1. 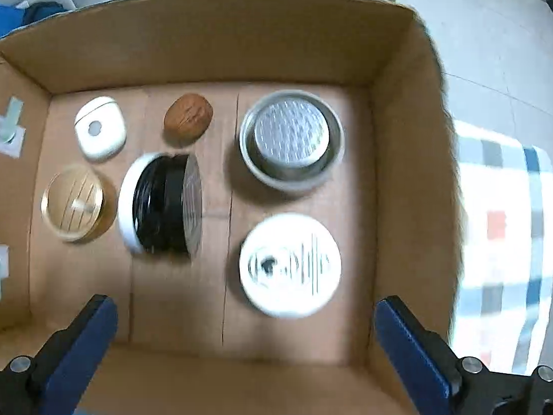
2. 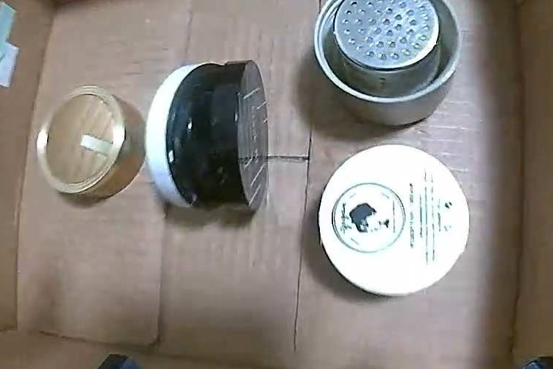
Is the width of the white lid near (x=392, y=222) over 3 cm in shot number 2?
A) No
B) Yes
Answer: B) Yes
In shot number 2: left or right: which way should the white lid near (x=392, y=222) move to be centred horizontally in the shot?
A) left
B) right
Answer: A) left
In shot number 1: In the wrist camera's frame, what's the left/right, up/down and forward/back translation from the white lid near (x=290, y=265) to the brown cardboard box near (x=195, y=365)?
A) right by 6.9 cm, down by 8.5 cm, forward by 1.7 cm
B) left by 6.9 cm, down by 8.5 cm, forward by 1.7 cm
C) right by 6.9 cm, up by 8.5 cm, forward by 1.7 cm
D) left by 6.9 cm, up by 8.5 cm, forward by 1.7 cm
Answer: B) left by 6.9 cm, down by 8.5 cm, forward by 1.7 cm
